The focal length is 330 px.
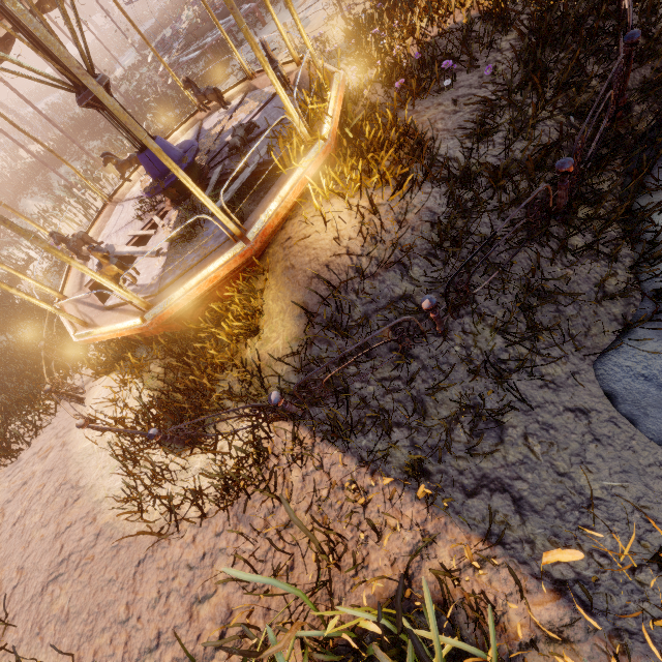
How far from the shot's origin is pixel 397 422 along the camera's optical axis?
12.1 feet

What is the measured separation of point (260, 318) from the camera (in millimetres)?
5309

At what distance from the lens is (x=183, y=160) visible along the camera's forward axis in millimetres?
6660

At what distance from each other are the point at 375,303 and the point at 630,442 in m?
2.86

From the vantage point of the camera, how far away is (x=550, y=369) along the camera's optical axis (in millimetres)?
3676

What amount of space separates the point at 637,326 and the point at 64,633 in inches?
277

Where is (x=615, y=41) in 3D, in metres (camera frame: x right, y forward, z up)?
(4.16, 4.83, 4.22)

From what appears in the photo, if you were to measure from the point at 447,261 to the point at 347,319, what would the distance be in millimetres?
1417

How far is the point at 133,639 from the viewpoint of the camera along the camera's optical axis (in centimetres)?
341

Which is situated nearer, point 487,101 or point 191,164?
point 487,101

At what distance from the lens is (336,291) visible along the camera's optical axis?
4250 millimetres

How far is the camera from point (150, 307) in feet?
17.4

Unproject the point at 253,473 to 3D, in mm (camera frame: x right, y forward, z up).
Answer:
(-959, 4117, -1769)

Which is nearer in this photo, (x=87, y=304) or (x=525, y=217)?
(x=525, y=217)

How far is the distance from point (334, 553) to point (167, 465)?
8.55 feet

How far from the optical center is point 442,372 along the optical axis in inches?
149

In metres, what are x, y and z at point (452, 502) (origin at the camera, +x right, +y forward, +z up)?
(1.18, 3.20, -1.66)

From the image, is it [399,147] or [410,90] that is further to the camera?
[410,90]

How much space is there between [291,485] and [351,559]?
0.99 metres

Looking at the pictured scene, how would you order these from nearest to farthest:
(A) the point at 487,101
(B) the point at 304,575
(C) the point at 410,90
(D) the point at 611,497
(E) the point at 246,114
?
1. (D) the point at 611,497
2. (B) the point at 304,575
3. (A) the point at 487,101
4. (C) the point at 410,90
5. (E) the point at 246,114

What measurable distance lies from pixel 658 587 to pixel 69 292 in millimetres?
10063

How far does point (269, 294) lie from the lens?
525cm

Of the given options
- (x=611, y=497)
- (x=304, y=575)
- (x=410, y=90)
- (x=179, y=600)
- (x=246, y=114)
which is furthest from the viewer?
(x=246, y=114)
